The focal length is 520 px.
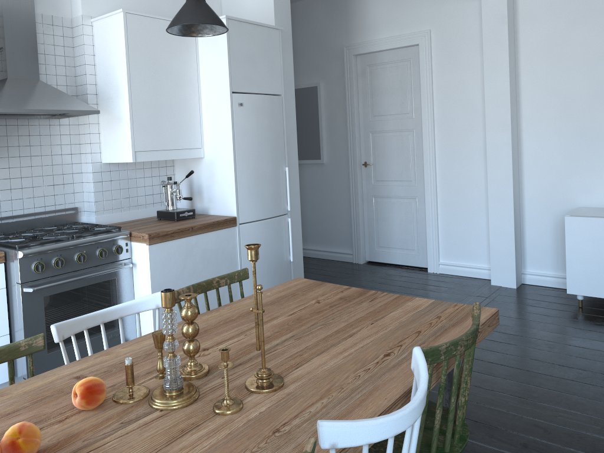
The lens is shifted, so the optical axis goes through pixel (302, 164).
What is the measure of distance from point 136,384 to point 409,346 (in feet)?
2.85

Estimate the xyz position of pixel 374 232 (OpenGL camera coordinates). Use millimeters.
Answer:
(819, -760, -5843)

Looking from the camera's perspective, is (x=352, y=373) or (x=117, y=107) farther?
(x=117, y=107)

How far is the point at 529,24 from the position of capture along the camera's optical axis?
15.2 feet

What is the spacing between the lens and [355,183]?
586 centimetres

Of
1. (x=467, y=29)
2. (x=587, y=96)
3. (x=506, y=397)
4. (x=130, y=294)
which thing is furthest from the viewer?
(x=467, y=29)

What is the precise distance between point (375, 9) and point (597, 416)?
14.0 feet

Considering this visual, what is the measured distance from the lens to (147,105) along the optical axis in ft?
12.0

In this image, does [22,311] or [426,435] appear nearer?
[426,435]

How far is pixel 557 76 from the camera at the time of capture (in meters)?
4.54

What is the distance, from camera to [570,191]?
4.53 meters

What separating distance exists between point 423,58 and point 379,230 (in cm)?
193

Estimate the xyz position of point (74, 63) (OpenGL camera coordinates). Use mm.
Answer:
(-1661, 739, -3794)

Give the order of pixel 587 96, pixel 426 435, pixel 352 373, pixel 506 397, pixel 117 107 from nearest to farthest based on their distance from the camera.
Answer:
pixel 352 373 < pixel 426 435 < pixel 506 397 < pixel 117 107 < pixel 587 96

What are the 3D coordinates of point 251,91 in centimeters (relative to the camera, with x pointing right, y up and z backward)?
(-39, 57, -404)

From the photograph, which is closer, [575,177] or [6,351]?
[6,351]

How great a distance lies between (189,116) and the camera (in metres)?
3.96

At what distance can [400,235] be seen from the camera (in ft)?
18.5

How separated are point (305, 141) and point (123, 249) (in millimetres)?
3262

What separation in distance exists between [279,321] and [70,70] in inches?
106

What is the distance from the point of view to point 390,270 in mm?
5535

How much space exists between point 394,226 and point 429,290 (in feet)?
3.49

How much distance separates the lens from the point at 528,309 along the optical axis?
4.12m
